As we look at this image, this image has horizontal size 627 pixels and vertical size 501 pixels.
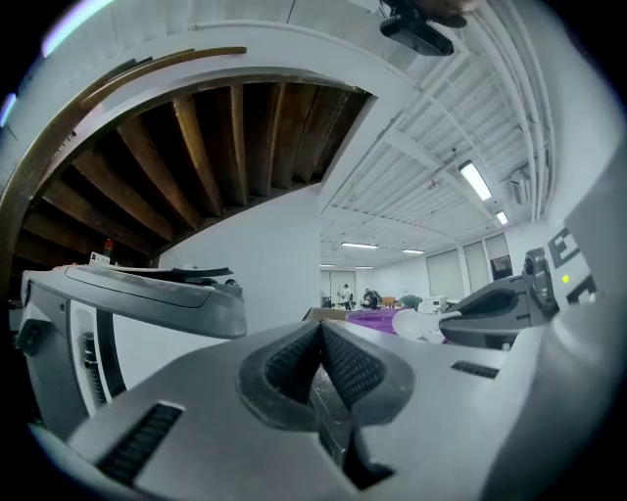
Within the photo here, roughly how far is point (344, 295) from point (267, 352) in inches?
215.89

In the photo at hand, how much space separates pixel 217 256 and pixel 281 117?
4.363 feet

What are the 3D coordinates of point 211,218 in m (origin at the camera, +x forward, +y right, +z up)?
(1.299, -1.073, 0.302)

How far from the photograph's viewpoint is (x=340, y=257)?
475.6 centimetres

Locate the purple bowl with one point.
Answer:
[377,318]

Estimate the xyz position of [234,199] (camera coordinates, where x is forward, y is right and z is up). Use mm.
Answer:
(1319, -818, 490)

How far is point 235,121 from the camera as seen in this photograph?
62.0 cm

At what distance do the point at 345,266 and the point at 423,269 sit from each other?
2.876 metres

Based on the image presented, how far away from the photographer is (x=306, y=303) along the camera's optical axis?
62.50 inches

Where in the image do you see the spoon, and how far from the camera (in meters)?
[418,326], 0.159 meters

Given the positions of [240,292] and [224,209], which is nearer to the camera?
[240,292]

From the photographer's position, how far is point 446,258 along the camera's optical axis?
419.0 cm

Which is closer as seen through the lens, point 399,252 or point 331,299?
point 399,252

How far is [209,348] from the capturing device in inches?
2.37

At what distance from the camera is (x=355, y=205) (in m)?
2.669

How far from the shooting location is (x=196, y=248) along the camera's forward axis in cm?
121.0

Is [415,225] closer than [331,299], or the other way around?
[415,225]

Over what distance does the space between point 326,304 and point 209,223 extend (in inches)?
179.71

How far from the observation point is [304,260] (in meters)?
1.677
